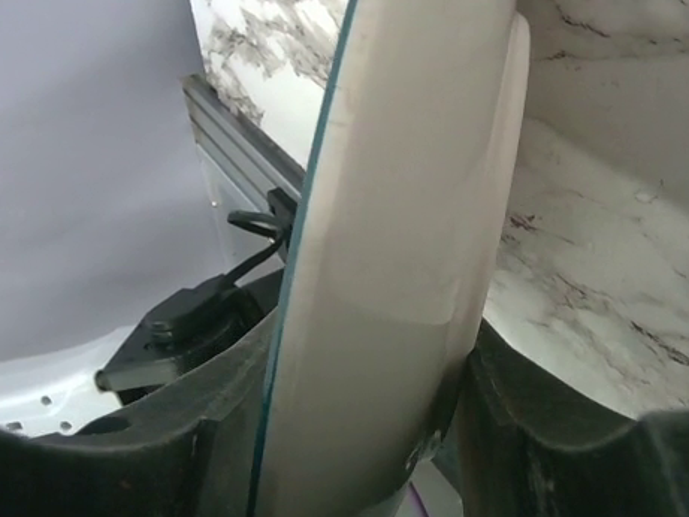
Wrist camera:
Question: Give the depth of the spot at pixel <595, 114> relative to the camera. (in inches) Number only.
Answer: 6.7

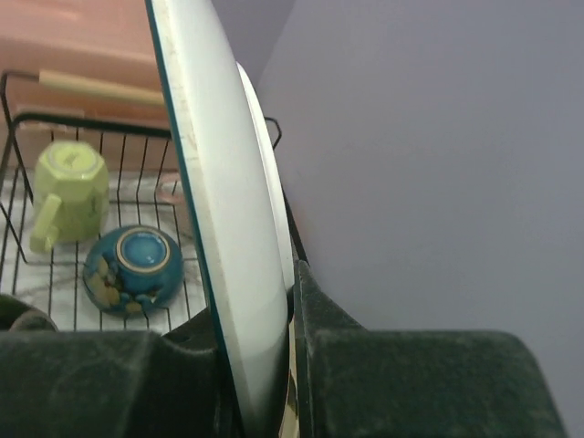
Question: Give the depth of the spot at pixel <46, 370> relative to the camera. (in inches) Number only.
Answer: 1.3

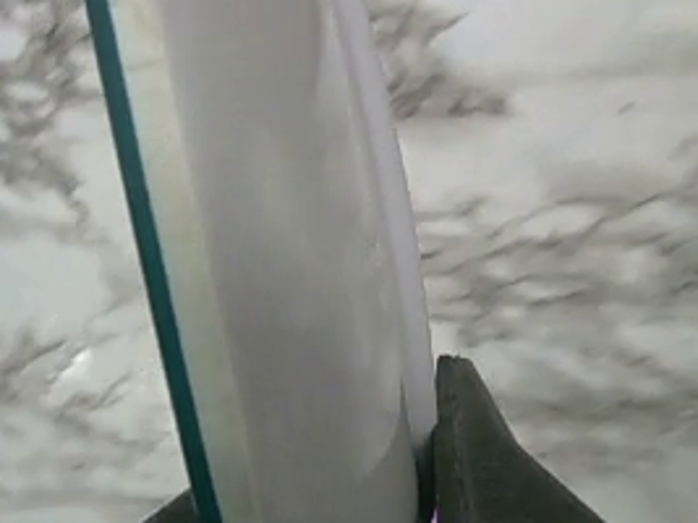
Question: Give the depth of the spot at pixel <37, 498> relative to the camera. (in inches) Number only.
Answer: 17.6

